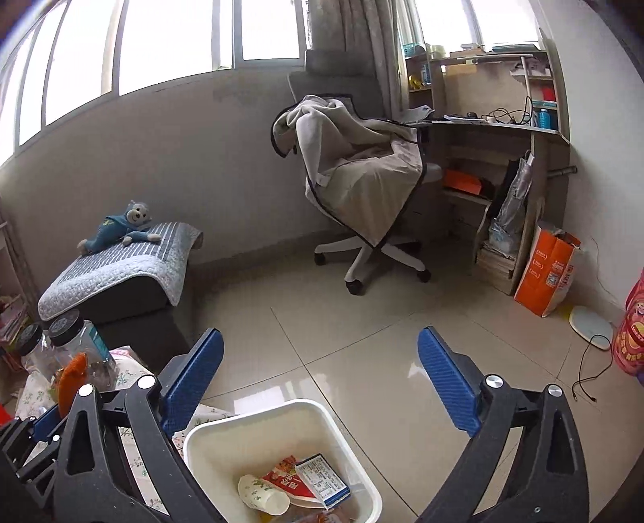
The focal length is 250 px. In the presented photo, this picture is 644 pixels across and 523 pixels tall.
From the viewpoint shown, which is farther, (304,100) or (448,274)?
(448,274)

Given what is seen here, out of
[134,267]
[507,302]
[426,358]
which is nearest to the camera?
[426,358]

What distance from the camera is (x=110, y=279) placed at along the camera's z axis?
48.1 cm

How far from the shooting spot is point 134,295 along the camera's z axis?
514mm

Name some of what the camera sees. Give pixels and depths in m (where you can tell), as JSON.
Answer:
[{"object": "paper cup", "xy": [262, 495]}, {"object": "desk", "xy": [502, 133], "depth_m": 0.830}, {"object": "peel", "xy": [72, 376]}, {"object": "blue box", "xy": [322, 478]}, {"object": "red wrapper", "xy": [288, 478]}, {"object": "orange bag", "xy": [545, 274]}]

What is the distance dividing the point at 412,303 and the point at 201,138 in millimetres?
1166

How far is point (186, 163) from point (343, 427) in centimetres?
118.5

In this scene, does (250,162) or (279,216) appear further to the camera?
(279,216)

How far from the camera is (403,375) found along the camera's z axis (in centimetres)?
62.8

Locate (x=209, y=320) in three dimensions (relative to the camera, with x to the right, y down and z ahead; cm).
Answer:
(-45.2, 22.7, 91.1)

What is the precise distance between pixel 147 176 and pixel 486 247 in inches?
61.61

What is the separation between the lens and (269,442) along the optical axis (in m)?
0.320

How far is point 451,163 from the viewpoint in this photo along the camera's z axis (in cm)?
120.9

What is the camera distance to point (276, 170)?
117.5 cm

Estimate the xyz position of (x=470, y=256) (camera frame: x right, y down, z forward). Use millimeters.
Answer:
(808, -36, 1187)

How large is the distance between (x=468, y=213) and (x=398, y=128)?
0.775 metres

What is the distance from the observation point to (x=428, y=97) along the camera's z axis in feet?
3.861

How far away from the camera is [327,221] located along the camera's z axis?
4.653 feet
